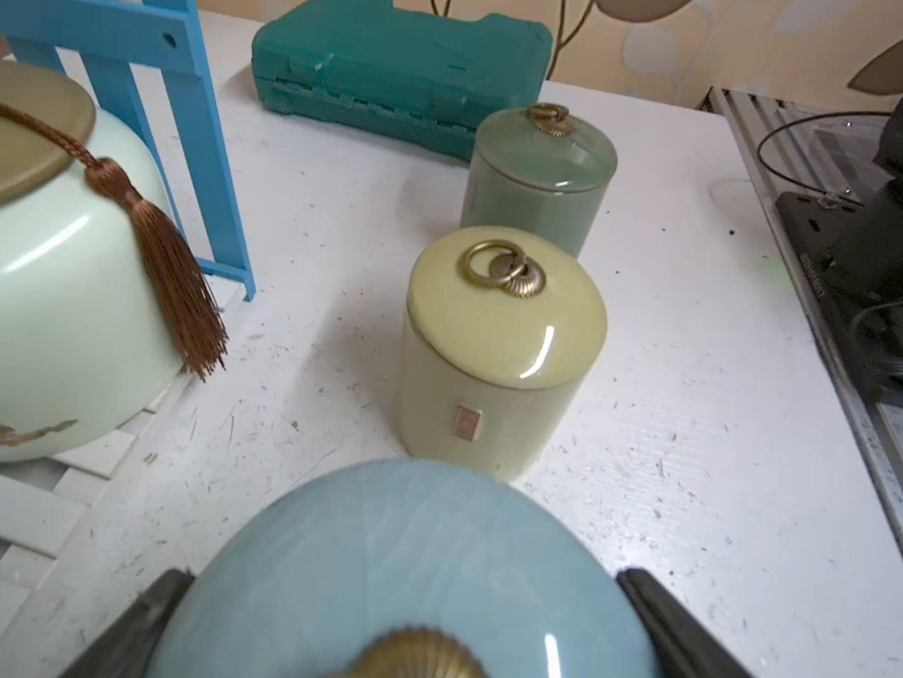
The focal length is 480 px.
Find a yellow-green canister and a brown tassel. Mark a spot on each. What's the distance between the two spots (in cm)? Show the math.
Yellow-green canister: pixel (502, 346), depth: about 17.0 cm
Brown tassel: pixel (171, 277), depth: about 19.3 cm
Offset in the image plane: about 13.0 cm
Depth offset = 19.3 - 17.0 = 2.3 cm
Total distance = sqrt(offset in the image plane^2 + depth offset^2) = sqrt(13.0^2 + 2.3^2) = 13.2 cm
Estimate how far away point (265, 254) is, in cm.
31.6
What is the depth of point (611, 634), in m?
0.074
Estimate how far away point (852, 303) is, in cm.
32.0
